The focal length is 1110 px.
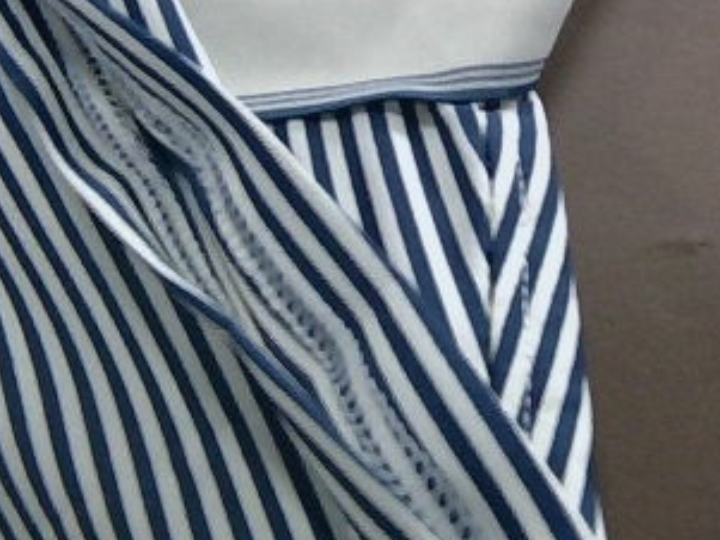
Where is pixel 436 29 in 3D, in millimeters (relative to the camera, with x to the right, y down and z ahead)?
(14, -44, 199)

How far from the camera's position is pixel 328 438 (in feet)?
0.617

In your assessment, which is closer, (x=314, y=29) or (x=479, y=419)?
(x=479, y=419)

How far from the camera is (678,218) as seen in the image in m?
0.196

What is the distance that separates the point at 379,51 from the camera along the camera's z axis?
0.202 metres

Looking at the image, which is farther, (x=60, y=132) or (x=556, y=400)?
(x=60, y=132)

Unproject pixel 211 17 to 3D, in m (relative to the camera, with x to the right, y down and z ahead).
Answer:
(-0.028, -0.049, 0.213)

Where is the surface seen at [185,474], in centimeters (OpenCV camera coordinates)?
(-3.1, 3.6, 20.0)

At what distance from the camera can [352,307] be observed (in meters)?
0.190

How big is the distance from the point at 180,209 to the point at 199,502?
5.3cm

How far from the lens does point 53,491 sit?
204 millimetres

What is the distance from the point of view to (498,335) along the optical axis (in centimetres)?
18.9

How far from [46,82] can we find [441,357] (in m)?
0.094

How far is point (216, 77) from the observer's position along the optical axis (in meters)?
0.208

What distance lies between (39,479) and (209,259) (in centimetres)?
5.0

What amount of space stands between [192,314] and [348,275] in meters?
0.032

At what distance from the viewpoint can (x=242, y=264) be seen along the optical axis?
0.198 meters

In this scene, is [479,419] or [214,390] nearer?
[479,419]

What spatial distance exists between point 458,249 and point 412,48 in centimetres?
3.8

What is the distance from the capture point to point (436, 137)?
0.653ft

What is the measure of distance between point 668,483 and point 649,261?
39mm
